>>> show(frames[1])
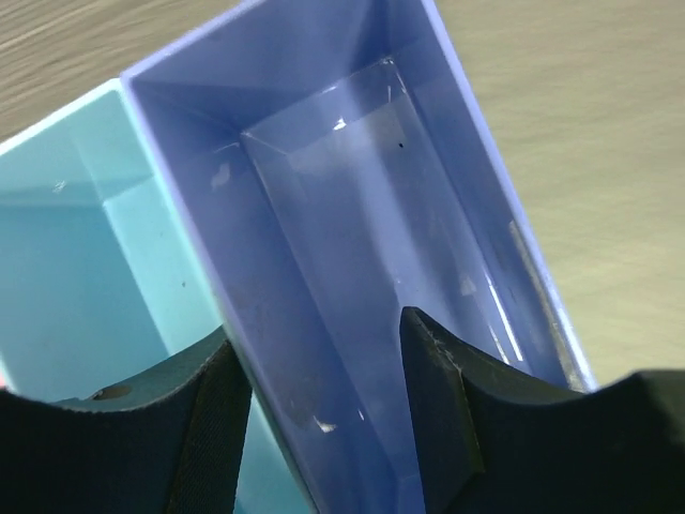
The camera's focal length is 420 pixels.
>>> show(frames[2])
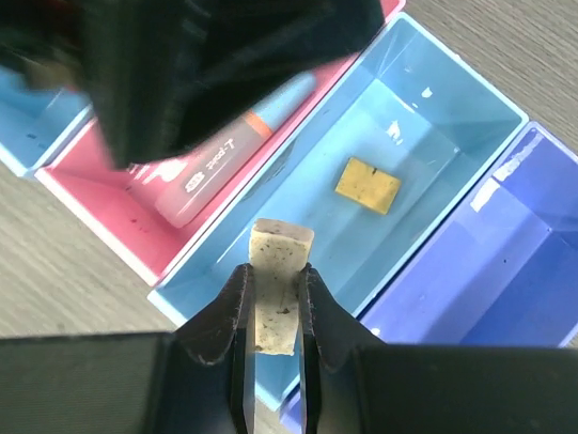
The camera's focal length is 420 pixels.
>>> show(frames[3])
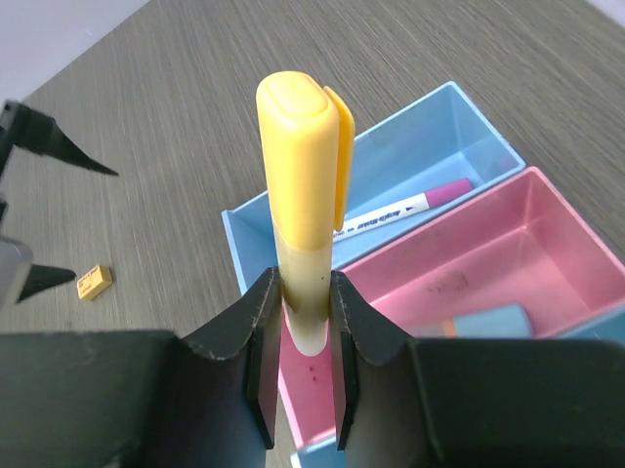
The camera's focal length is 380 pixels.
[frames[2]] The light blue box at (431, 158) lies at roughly 0.25m from the camera.
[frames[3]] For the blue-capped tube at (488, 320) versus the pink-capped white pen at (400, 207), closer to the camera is the blue-capped tube.
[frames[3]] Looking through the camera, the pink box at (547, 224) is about 0.21m away.
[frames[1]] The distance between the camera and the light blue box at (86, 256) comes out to 0.17m.
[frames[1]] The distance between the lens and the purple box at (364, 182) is 0.17m.
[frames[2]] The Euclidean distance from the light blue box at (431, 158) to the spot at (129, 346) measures 0.24m.
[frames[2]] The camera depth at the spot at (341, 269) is 0.25m.
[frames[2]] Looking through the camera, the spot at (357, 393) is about 0.04m away.
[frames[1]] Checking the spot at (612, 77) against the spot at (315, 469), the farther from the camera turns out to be the spot at (612, 77).
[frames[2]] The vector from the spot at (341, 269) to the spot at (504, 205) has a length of 0.10m.
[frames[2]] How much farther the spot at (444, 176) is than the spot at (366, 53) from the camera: 0.04m.
